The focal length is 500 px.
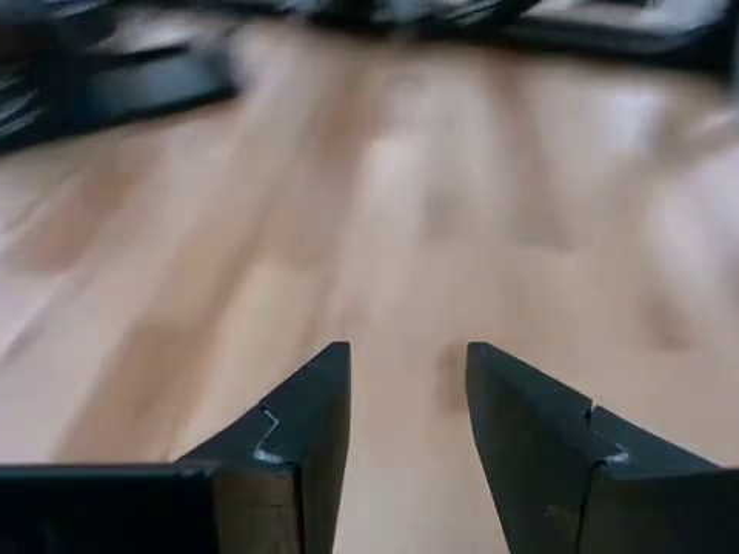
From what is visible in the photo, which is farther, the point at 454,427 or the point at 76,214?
the point at 76,214

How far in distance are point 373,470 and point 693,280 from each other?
0.22 metres

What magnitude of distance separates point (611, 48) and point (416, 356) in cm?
44.3

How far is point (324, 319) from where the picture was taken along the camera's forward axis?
9.62 inches

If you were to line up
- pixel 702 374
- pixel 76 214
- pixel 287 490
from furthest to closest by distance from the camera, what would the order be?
pixel 76 214, pixel 702 374, pixel 287 490

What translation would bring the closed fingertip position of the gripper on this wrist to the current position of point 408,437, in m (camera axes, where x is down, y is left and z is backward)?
(0.046, -0.005, -0.094)

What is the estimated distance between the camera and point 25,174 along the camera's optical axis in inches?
12.16

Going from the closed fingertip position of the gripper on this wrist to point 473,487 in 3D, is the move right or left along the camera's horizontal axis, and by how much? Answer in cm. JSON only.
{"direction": "right", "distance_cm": 2.9}

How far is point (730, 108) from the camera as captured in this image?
461 mm

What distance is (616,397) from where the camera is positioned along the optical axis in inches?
8.84

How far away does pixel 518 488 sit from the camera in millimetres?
80

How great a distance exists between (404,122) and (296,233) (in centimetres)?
15.7

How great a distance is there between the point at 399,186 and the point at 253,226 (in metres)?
0.10

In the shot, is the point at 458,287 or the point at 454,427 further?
the point at 458,287

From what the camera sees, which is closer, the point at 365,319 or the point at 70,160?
the point at 365,319

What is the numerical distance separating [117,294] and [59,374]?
0.05 metres

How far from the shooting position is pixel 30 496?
0.03 meters

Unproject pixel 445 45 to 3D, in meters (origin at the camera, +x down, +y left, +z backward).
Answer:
(-0.241, -0.079, -0.519)

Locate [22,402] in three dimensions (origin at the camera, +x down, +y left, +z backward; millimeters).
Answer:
(51, 141, -201)

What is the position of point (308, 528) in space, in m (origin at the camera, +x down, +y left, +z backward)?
(0.033, 0.008, -0.065)

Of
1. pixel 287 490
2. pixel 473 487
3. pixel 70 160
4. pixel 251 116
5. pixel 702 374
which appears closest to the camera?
pixel 287 490

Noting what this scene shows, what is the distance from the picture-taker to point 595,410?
0.07 metres

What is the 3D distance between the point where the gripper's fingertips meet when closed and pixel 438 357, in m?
0.13

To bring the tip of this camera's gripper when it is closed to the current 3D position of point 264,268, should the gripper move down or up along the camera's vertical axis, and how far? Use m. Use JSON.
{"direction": "up", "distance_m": 0.024}

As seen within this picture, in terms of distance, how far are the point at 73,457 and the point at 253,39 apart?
16.81 inches

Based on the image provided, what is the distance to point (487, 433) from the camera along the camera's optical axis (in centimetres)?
9.2

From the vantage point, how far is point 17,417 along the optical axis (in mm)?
197
